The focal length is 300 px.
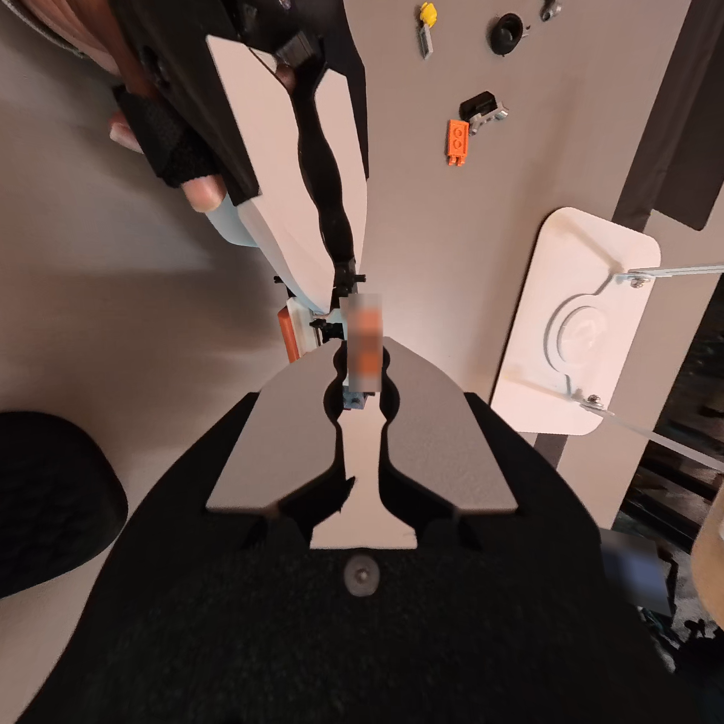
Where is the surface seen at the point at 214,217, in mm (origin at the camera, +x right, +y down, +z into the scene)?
(-67, -66, 138)

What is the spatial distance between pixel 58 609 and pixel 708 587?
18.77 inches

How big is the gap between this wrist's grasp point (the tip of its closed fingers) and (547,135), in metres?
0.276

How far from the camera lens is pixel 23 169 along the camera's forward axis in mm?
179

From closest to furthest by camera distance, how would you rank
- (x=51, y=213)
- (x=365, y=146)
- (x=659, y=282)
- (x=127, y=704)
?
(x=127, y=704) < (x=365, y=146) < (x=51, y=213) < (x=659, y=282)

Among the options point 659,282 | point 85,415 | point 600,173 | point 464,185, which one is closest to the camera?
point 85,415

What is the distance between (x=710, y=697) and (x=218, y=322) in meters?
2.539

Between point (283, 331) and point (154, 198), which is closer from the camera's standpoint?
point (283, 331)

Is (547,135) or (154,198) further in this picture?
(547,135)

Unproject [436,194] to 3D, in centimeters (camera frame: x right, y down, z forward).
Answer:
(6.1, -13.8, 25.0)

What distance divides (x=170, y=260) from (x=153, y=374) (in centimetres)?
8.4

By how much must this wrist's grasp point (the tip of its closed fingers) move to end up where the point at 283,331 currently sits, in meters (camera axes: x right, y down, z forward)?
(-0.039, -0.007, 0.007)

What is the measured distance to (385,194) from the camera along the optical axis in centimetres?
23.9

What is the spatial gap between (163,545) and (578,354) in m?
0.378

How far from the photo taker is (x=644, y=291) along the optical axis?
0.334 meters

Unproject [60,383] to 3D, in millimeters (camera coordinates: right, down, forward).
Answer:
(-208, 15, 209)

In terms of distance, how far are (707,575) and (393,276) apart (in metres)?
0.297

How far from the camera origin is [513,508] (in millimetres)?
63

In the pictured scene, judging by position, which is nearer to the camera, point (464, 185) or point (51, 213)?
point (51, 213)

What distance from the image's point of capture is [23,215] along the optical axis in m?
0.184

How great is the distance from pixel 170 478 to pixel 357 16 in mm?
297

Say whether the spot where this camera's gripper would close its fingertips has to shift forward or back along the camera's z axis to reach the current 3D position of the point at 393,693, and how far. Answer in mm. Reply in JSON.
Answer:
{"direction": "back", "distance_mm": 106}

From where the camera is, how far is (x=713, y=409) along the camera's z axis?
1599 mm

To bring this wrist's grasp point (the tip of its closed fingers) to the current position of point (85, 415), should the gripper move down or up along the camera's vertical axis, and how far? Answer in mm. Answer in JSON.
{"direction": "down", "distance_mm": 47}

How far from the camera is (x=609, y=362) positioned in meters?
0.346

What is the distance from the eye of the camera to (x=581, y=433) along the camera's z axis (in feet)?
1.191

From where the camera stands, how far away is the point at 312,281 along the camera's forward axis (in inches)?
5.03
